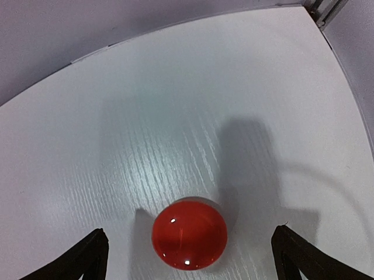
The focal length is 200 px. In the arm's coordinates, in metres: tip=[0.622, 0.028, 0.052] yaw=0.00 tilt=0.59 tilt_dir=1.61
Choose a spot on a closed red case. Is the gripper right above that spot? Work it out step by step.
Closed red case: pixel (190, 233)
Where the gripper would land: (191, 230)
Gap right in the image: about -0.001 m
Gap up in the image: about -0.002 m
Image right, in the arm's axes = (cos(yaw), sin(yaw)) = (cos(0.00), sin(0.00)) = (1.000, 0.000)
Image up, in the arm's axes = (-sin(yaw), cos(yaw)) = (0.000, 1.000)
Move = gap right * image right + gap up * image up = -0.001 * (1.000, 0.000) + (-0.002) * (0.000, 1.000) = (-0.001, -0.002) m
Target = tip + move = (0.622, 0.028) + (-0.001, -0.002) = (0.621, 0.026) m
Distance to move = sqrt((-0.001)^2 + (-0.002)^2) = 0.002 m
Lined up (within 0.02 m)? 0.002 < 0.02, so yes
